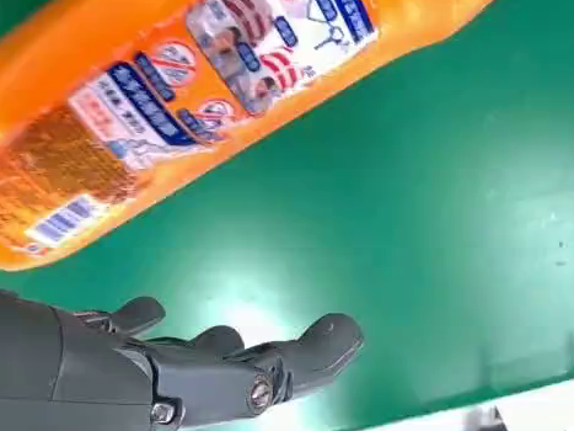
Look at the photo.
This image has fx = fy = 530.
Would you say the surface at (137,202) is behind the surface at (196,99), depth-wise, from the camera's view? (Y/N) Y
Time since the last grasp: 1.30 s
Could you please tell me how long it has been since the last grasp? It has been 1.30 s since the last grasp.
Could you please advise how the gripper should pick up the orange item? Please grip it gently but firmly around its narrower part, so that it doesn't slip or get crushed.
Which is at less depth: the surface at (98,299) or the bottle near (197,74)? the bottle near (197,74)
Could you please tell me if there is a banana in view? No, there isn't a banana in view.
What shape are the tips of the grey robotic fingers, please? The fingertips are rounded.
